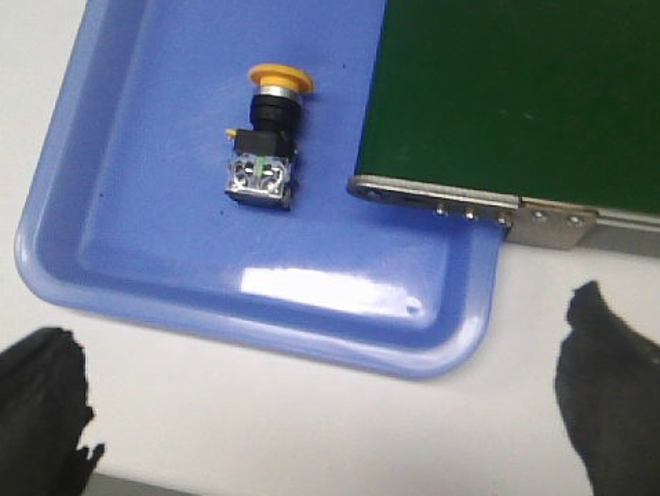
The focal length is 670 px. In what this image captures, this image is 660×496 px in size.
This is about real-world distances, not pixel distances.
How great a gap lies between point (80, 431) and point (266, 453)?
0.272 meters

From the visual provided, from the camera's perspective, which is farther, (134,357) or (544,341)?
(134,357)

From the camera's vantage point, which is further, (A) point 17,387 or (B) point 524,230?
(B) point 524,230

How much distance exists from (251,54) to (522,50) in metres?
0.172

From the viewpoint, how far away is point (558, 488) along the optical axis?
0.339 m

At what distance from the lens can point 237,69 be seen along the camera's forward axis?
0.415m

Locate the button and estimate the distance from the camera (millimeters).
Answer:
(267, 135), 370 millimeters

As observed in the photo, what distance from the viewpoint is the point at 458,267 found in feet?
1.177

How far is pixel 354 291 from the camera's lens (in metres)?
0.375

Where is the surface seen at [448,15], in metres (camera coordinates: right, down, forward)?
(0.059, -0.116, 0.332)

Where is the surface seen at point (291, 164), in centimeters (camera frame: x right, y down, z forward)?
(-2.2, -4.7, 37.8)

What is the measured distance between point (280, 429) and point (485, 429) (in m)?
0.106

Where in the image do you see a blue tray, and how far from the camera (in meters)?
(143, 200), 0.402 meters

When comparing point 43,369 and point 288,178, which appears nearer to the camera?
point 43,369

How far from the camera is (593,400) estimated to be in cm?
9.8

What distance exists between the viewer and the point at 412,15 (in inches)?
13.19

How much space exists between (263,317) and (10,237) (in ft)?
0.560

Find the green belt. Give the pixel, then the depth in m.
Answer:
[569,48], 0.319 m

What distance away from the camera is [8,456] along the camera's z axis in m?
0.081

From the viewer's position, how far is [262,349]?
0.373 meters
